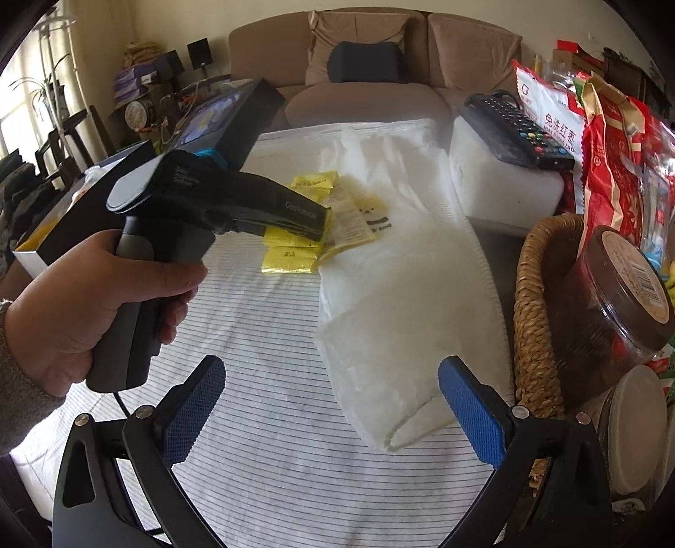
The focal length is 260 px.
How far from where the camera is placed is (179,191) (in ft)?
0.297

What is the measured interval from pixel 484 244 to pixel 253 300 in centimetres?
24.7

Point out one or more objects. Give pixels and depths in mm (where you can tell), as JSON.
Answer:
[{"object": "black box", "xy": [236, 118], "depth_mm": 115}, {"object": "remote control", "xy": [514, 130], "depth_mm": 180}, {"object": "white tissue box", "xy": [498, 185], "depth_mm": 208}, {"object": "wicker basket", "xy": [531, 304], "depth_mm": 118}, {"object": "brown jar", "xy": [611, 295]}, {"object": "sachets", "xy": [291, 252], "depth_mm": 244}]

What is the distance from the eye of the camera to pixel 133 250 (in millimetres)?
100

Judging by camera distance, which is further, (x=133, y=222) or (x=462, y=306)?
(x=462, y=306)

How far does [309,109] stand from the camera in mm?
845

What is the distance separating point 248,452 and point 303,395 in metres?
0.061

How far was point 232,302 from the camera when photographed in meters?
0.232

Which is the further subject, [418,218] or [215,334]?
[418,218]

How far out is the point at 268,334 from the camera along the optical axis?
20.8cm

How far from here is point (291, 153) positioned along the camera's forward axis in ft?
1.396

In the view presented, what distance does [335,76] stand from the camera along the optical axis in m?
0.971

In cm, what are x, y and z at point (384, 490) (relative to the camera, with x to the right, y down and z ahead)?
(3.4, 13.5, 12.3)

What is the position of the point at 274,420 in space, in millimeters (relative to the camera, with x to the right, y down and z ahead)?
(-40, 100, 161)

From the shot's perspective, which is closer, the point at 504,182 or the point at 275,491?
the point at 275,491

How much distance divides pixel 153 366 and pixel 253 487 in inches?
5.65

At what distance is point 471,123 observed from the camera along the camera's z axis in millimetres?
231

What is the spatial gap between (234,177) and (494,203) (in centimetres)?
24.8
